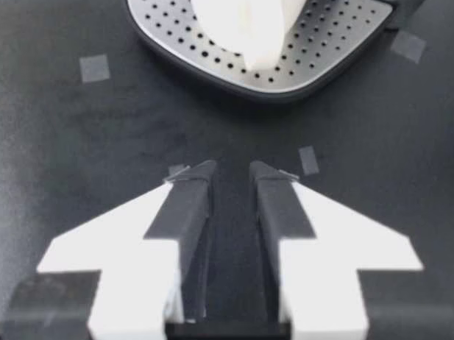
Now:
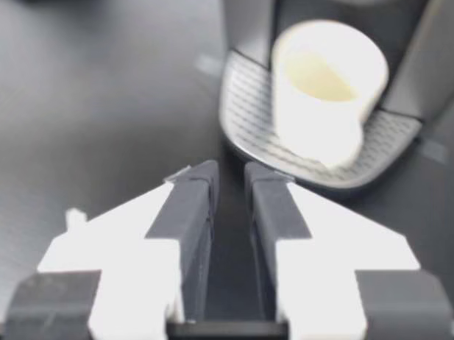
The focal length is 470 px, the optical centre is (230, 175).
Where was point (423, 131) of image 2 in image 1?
[397, 20]
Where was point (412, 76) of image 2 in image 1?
out of view
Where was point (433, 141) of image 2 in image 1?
[409, 33]
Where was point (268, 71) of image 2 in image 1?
out of view
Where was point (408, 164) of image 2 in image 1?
[371, 63]
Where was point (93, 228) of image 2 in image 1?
on the gripper
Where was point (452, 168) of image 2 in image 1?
[428, 72]
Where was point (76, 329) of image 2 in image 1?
on the gripper
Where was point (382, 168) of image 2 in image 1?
[331, 71]
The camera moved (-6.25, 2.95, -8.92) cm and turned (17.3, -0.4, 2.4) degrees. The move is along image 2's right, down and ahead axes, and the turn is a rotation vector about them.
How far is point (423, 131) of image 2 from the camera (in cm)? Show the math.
Same point in image 1: (397, 20)
Lens distortion: small
Without the rotation = (397, 20) rotated by (-17.3, 0.4, -2.4) degrees = (388, 161)
Disparity in x = 388 - 423 = -35 px
Pixels from centre = 388 - 230 = 158 px
Depth = (focal length · move right - pixels from centre · move ahead) / disparity = (470 · (-6.25) - 158 · (-8.92)) / (-35) = (-2937.5 - (-1409.36)) / (-35) = -1528.14 / (-35) = 43.7 cm
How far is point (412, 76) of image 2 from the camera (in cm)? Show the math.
Same point in image 1: out of view, so can't triangulate
Depth ≈ 38.5 cm
